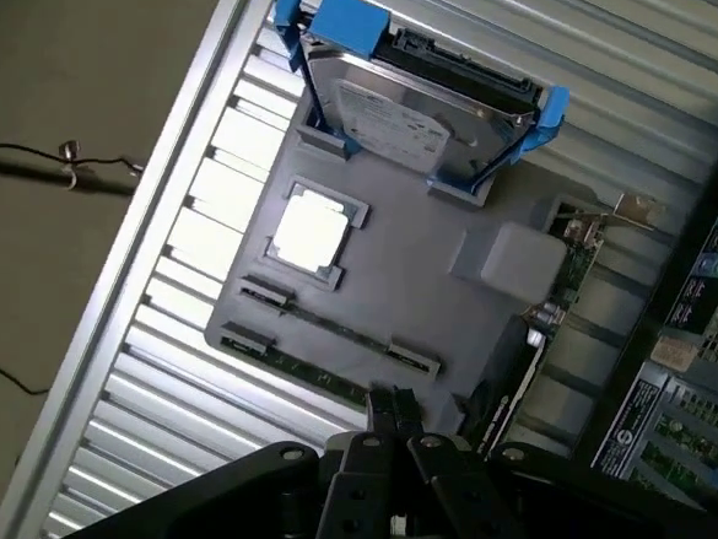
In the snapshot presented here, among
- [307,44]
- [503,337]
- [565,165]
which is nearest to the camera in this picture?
[307,44]

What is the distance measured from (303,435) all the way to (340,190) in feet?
0.584

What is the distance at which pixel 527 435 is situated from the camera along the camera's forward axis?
0.345 meters

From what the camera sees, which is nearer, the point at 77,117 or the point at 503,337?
the point at 503,337

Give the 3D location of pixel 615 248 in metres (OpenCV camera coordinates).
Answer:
(0.179, -0.015, 0.337)

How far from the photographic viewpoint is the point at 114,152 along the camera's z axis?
1222 millimetres

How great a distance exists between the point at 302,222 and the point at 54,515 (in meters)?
0.295

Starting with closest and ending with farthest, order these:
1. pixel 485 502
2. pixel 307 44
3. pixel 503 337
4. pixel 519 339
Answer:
pixel 485 502, pixel 307 44, pixel 519 339, pixel 503 337

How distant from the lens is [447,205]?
33.1 centimetres

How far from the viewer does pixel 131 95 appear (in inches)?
47.80

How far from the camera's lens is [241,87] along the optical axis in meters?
0.343

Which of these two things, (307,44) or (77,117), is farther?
(77,117)

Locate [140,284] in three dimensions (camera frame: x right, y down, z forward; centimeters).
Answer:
(-16.0, 1.1, 35.1)

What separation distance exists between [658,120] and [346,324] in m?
0.257

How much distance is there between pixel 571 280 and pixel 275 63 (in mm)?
248

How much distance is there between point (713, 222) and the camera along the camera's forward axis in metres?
0.317

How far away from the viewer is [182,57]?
1199 millimetres

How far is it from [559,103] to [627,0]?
0.232m

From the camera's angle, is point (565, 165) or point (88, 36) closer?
point (565, 165)

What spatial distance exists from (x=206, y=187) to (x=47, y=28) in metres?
1.264

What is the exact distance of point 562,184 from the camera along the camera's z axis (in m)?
0.329

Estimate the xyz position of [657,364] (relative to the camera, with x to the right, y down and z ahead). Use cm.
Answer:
(19.6, 6.2, 31.8)

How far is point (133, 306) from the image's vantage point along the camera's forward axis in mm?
352
